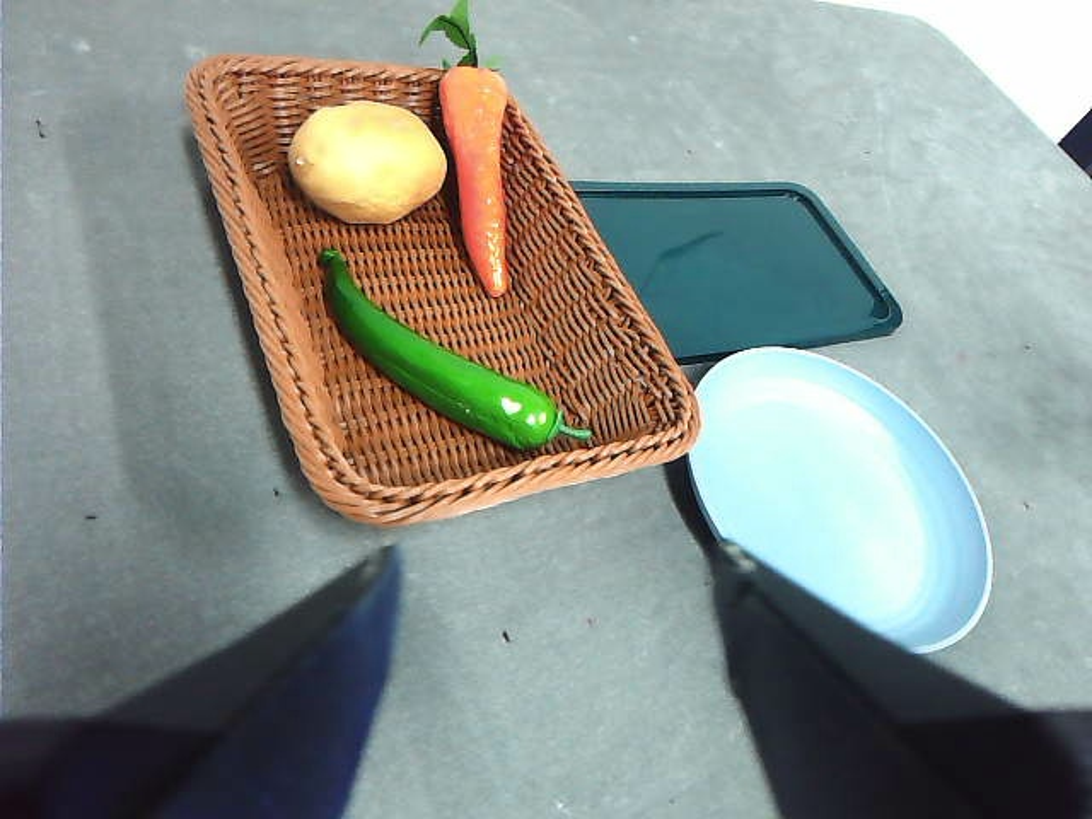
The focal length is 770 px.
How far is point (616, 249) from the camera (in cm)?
53.0
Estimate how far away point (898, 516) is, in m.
0.479
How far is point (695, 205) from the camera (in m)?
0.593
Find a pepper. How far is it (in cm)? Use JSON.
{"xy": [441, 365], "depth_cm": 37.2}
